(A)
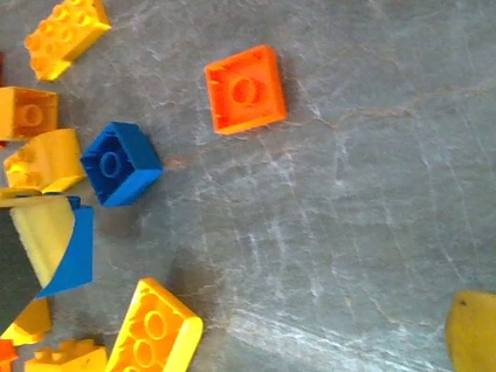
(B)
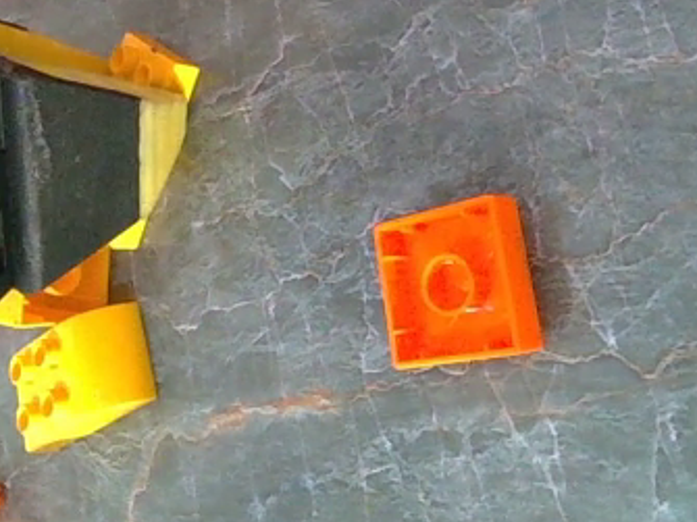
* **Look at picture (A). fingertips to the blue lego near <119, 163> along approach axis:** 13.1cm.
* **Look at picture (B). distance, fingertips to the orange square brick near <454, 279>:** 8.4cm.
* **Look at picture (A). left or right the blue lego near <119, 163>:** Left.
